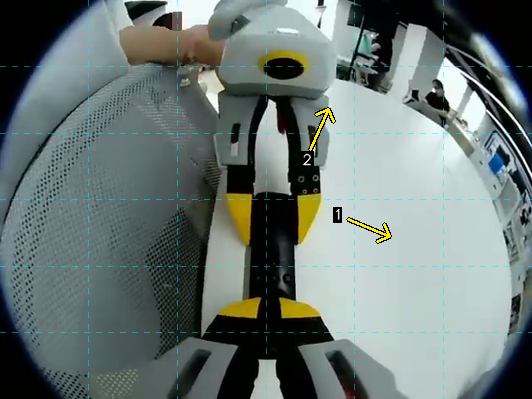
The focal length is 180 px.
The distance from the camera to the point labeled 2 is 0.322 m.
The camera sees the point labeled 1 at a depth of 0.170 m.
